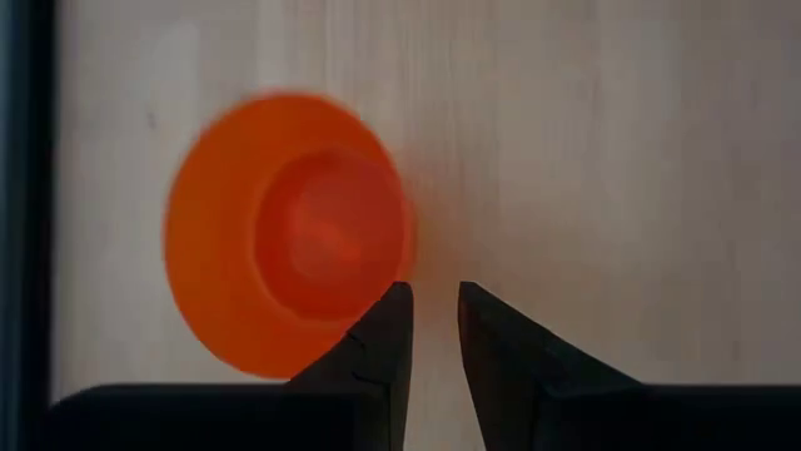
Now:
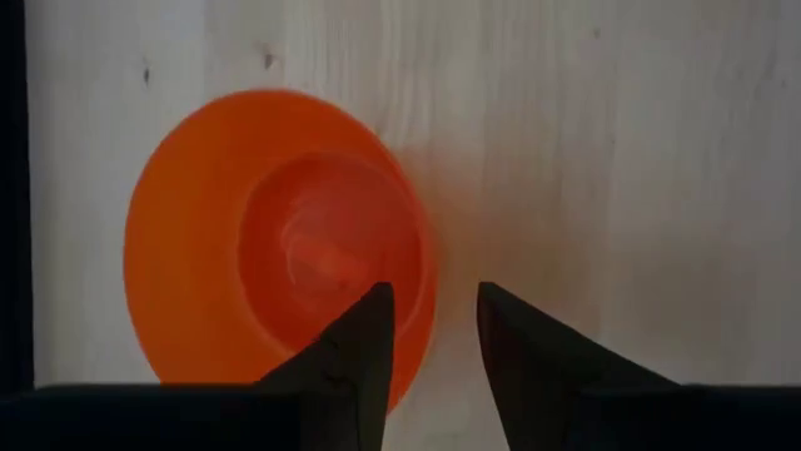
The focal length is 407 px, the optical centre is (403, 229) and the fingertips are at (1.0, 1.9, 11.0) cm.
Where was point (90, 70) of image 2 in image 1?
[108, 120]
